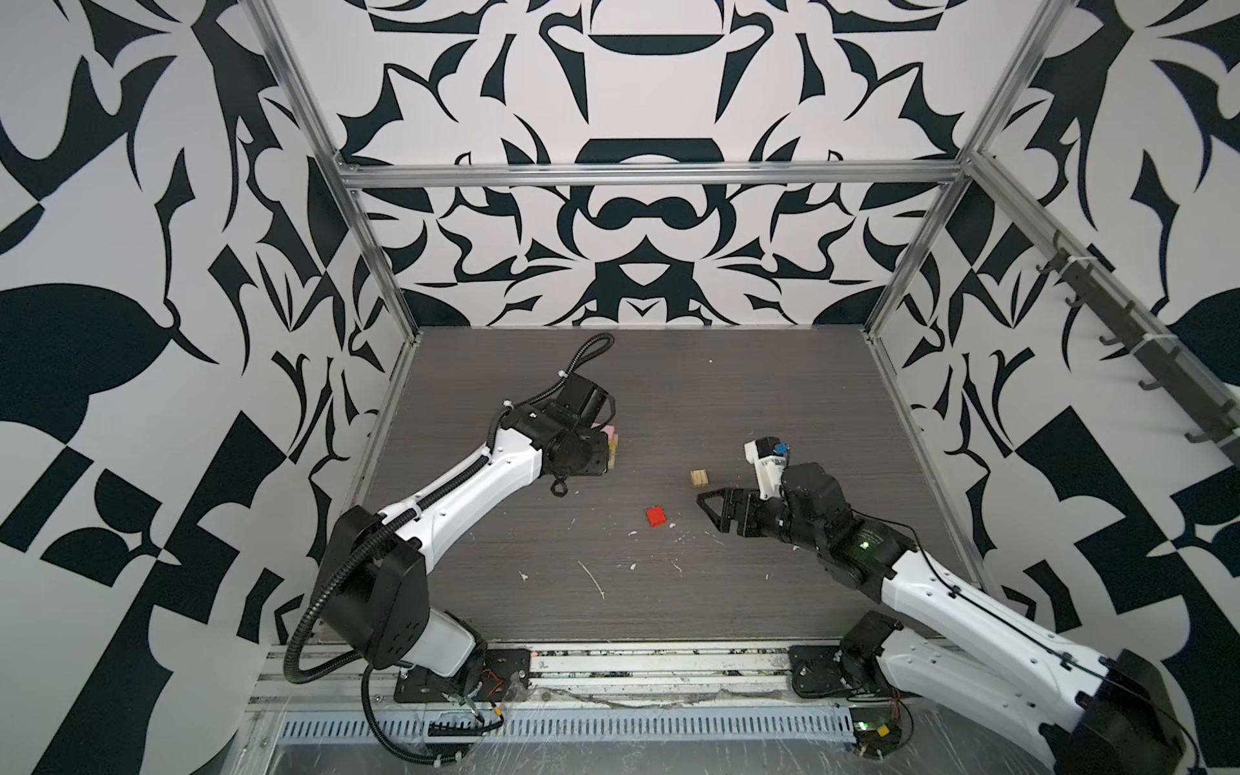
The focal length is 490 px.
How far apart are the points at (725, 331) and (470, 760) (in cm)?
99.5
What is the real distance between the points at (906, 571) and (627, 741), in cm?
46.2
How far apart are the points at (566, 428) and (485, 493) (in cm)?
13.5
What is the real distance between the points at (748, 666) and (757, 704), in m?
0.051
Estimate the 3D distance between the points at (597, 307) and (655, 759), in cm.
90.5
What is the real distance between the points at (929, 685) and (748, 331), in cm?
82.4
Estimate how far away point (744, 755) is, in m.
0.690
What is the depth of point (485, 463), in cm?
52.6
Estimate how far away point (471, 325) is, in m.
1.276
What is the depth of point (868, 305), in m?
1.232
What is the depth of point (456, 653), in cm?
62.3
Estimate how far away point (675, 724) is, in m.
0.717
